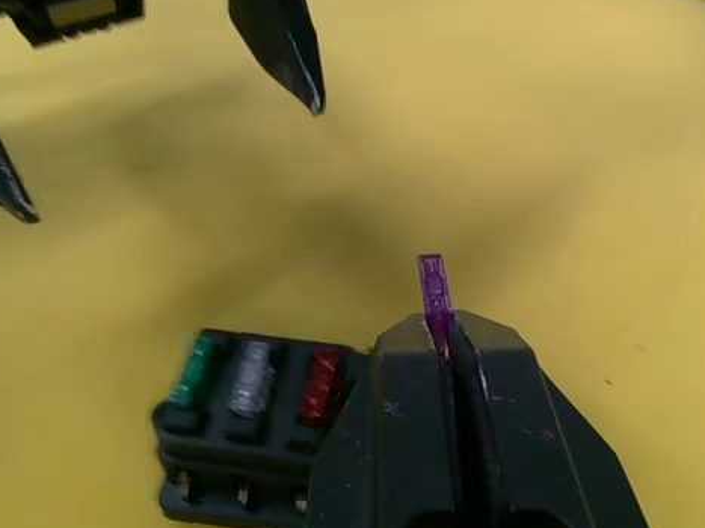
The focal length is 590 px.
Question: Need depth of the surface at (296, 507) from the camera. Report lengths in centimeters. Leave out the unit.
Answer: 14.8

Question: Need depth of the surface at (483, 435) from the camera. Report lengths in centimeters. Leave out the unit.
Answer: 6.5

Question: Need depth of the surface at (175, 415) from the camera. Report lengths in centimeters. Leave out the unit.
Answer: 14.6

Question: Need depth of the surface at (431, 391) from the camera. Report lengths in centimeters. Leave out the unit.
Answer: 6.9

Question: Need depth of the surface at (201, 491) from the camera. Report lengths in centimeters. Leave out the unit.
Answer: 15.1

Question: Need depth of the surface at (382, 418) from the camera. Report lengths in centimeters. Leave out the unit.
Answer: 6.6

